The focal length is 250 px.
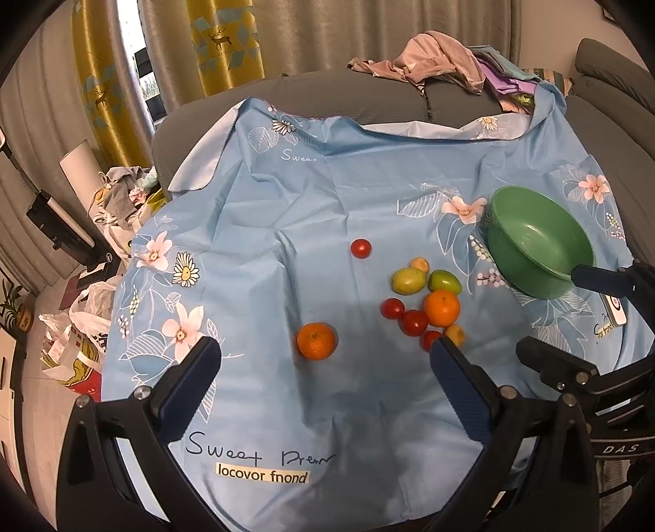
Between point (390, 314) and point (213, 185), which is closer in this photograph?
point (390, 314)

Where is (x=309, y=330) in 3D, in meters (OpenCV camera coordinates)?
(-0.020, 0.067, 0.259)

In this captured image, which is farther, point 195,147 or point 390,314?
point 195,147

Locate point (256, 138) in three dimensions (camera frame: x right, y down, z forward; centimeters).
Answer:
(-16.8, -29.9, 51.0)

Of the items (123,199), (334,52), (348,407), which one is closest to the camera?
(348,407)

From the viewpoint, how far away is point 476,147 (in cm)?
54.4

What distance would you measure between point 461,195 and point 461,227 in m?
0.13

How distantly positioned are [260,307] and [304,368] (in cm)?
10.1

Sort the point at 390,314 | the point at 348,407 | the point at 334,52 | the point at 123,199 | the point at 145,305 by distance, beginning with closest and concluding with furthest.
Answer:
the point at 348,407 < the point at 390,314 < the point at 145,305 < the point at 123,199 < the point at 334,52

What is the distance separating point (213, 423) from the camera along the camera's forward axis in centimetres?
21.8

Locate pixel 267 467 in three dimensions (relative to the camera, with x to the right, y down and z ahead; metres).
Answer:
(-0.061, 0.201, 0.186)

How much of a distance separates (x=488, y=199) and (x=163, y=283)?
0.58 metres

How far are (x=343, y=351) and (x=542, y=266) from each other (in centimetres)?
26.3

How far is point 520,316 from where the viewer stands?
0.23 metres

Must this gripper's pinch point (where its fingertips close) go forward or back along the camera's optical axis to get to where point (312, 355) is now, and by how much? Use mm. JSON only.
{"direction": "forward", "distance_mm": 120}

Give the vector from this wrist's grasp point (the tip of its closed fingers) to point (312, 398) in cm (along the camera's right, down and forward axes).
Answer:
(-1.6, 9.7, 9.7)

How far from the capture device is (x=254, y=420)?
0.22 metres

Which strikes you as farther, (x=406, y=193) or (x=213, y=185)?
(x=213, y=185)

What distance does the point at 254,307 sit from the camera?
31.2 cm

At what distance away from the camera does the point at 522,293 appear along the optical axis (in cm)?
28.1

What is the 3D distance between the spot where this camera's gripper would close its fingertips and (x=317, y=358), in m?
0.14

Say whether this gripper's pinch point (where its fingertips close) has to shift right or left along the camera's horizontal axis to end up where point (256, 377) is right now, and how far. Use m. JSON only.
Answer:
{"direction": "left", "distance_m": 0.081}

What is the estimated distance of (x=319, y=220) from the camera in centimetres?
37.4

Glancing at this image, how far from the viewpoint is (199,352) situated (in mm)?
87

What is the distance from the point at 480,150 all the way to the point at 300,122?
0.47m

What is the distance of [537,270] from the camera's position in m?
0.23

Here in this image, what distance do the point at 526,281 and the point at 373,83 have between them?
585 millimetres
